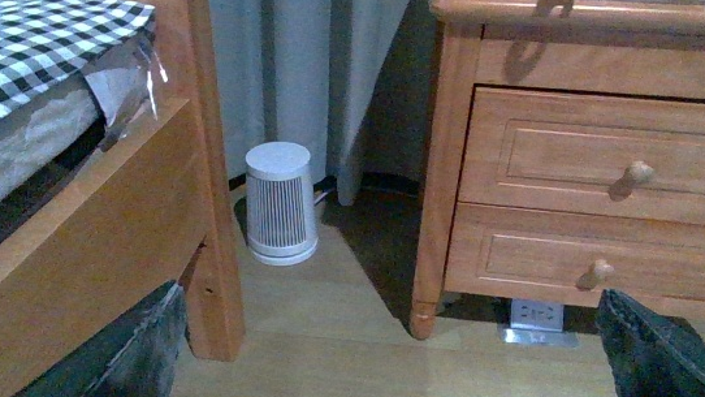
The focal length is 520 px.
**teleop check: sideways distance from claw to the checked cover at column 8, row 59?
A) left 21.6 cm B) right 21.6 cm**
A)

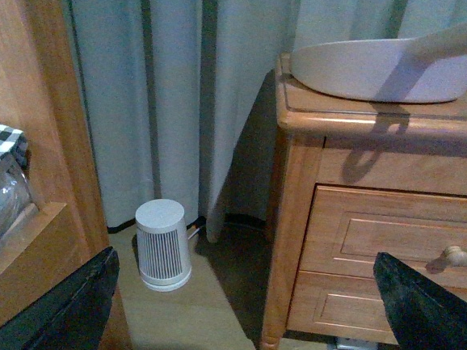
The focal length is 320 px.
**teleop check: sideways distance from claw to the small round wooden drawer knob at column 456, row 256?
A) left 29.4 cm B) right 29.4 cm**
B)

